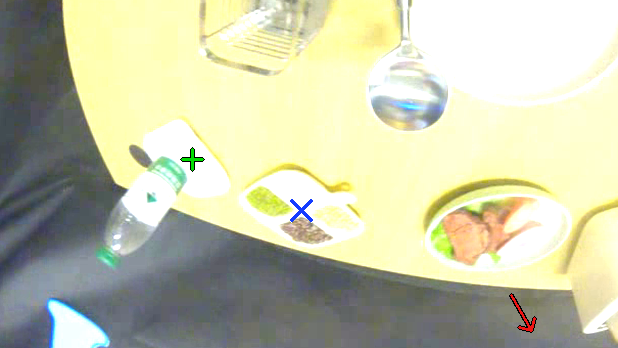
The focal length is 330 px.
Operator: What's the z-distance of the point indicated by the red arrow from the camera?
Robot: 59.1 centimetres.
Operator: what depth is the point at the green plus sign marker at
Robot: 51.3 centimetres.
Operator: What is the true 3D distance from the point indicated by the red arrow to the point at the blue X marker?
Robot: 63.7 centimetres.
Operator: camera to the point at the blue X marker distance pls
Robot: 52.1 centimetres.
